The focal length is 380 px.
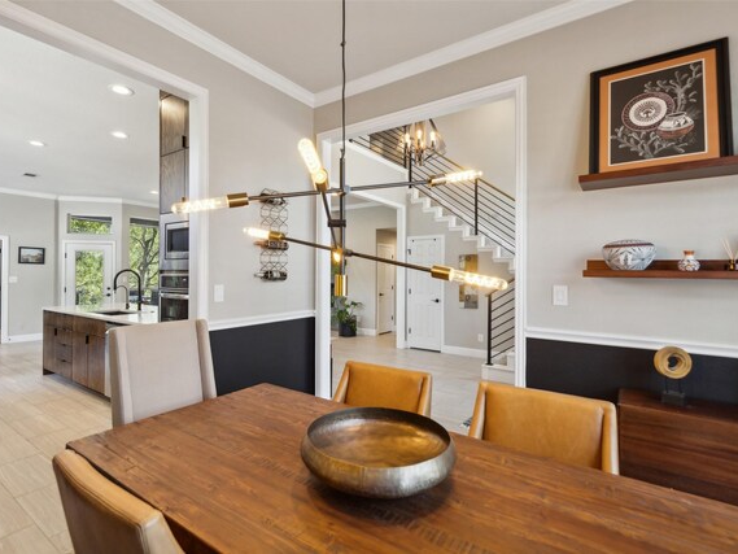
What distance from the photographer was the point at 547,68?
240cm

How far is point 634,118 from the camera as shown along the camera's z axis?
2.12 m

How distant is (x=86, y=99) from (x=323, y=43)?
2531mm

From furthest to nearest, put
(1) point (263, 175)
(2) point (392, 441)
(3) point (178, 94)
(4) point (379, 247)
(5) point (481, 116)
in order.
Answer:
(4) point (379, 247), (5) point (481, 116), (1) point (263, 175), (3) point (178, 94), (2) point (392, 441)

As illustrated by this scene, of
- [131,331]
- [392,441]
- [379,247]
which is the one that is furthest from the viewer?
[379,247]

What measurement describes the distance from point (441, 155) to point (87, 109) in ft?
14.5

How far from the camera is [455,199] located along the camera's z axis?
6.63 m

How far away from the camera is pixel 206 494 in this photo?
3.19ft

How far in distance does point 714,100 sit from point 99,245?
9611mm

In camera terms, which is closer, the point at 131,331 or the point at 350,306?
the point at 131,331

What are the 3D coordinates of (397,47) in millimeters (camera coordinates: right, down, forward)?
(195, -1612, 2688)

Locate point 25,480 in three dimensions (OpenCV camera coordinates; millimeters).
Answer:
(-2245, 1329, 2401)

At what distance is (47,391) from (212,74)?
4.00m

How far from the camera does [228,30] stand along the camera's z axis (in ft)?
8.06

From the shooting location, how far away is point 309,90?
3.32 m

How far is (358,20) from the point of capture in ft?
7.77

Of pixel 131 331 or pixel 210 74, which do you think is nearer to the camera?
pixel 131 331

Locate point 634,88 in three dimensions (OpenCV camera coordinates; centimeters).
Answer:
(144, -102, 213)

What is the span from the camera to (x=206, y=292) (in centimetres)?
256

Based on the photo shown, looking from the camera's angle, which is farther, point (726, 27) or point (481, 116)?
point (481, 116)

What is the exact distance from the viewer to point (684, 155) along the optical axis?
1.98 m

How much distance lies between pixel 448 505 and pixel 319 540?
34 cm

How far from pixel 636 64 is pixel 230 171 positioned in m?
2.57
